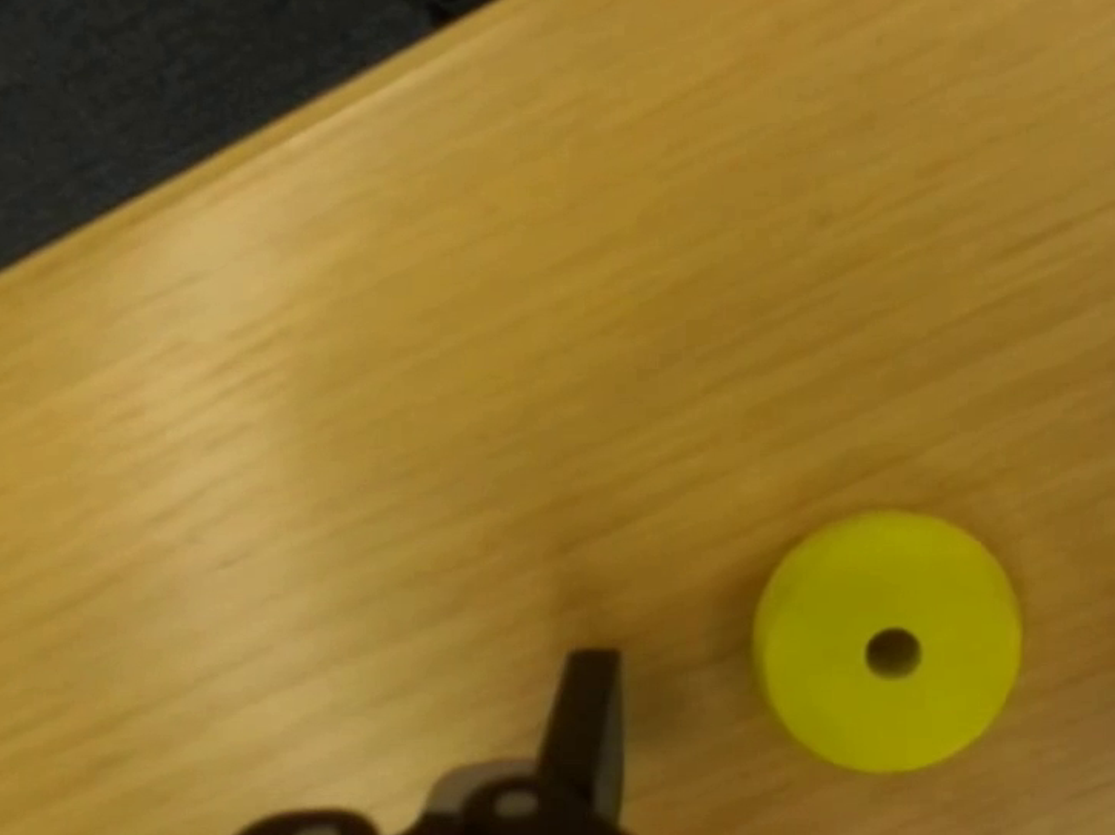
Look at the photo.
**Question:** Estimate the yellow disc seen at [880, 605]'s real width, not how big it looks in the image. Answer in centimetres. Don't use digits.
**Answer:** Four centimetres

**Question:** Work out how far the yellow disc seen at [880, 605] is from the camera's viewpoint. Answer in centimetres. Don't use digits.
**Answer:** Fifteen centimetres

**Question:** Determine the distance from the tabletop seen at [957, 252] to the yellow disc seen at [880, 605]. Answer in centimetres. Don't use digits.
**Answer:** Five centimetres

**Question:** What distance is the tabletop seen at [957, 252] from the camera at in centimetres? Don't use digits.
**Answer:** Fifteen centimetres

